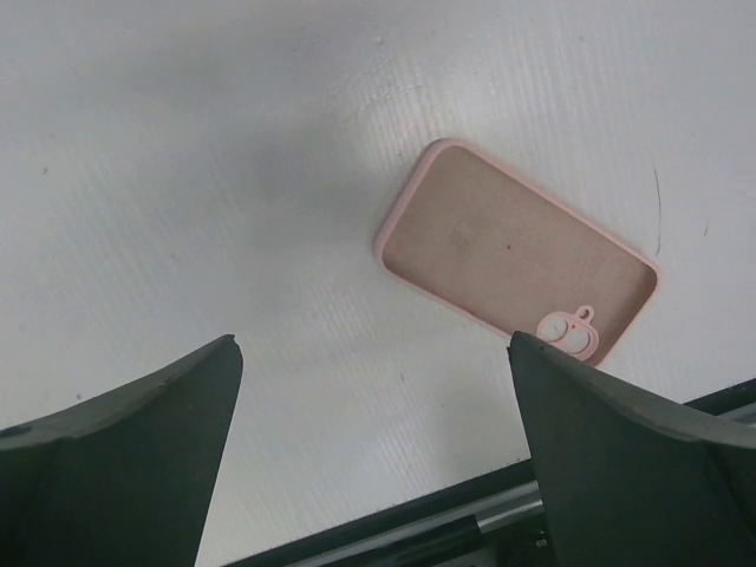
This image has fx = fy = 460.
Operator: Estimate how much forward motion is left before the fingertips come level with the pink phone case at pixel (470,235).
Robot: 91 millimetres or so.
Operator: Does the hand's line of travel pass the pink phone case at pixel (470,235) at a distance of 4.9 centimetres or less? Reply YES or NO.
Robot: NO
